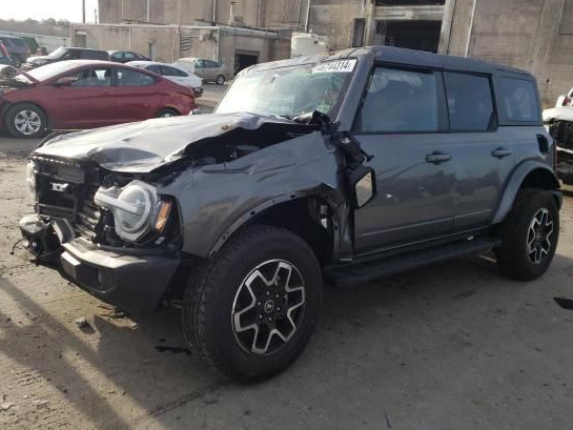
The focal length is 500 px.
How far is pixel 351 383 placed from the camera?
2911 mm

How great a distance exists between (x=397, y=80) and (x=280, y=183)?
1419 millimetres

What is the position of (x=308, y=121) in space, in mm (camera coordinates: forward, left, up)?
(3090, -137, 578)

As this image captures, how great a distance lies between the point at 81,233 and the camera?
2.89 metres

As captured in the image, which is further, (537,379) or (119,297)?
(537,379)

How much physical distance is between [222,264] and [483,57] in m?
33.2

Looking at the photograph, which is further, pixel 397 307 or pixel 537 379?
pixel 397 307

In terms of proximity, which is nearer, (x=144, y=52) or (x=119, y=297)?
(x=119, y=297)

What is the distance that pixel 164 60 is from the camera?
42.1 metres

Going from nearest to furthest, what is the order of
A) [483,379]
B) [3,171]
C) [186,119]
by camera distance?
1. [483,379]
2. [186,119]
3. [3,171]

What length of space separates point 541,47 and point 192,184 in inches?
1244

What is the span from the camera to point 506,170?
4.32m

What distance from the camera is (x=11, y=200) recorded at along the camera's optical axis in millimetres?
5916

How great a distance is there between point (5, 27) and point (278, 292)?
90.2m

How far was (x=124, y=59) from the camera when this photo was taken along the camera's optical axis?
84.4 ft

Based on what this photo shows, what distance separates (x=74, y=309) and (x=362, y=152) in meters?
2.25

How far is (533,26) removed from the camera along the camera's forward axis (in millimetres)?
28818

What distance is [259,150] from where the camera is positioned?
9.10 feet

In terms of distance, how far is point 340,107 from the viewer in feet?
10.8

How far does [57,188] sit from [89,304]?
0.96 m

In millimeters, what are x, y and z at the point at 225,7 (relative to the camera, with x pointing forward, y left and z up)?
(48082, 5841, 19878)

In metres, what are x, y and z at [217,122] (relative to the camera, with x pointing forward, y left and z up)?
(3.20, 0.44, 0.59)

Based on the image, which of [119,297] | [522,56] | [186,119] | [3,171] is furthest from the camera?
[522,56]
